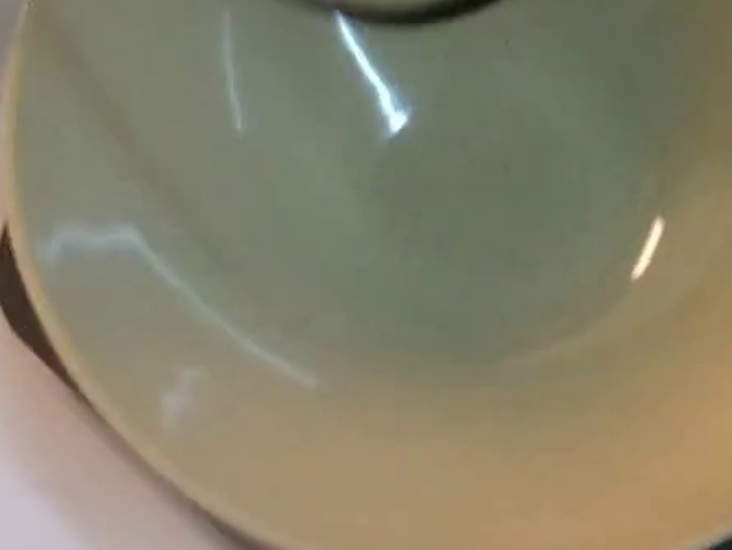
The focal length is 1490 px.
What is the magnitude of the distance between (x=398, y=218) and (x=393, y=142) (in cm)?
2.2

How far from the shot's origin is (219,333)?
0.389 m

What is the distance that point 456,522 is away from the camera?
34.2 cm

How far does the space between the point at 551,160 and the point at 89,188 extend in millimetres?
123

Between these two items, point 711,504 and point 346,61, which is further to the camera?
point 346,61

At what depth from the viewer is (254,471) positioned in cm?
35.1

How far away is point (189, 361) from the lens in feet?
1.233

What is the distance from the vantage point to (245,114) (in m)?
0.419

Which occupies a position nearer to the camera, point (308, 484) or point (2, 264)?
point (308, 484)

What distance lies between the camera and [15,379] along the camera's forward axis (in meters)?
0.432

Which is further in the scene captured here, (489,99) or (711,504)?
(489,99)

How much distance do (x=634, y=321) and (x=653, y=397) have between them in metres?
0.032

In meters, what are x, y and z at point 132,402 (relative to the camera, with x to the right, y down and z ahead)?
(-0.051, 0.029, 0.355)

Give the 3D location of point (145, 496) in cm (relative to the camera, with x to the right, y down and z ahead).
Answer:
(-5.7, 5.8, 41.8)

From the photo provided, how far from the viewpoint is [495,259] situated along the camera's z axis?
41.5 cm

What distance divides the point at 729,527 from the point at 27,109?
7.61 inches

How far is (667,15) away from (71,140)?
6.17 inches

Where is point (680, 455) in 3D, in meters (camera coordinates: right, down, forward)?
(0.073, 0.043, 0.348)

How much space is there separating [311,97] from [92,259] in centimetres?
8.0

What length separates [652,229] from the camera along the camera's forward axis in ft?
1.334

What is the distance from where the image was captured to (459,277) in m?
0.415
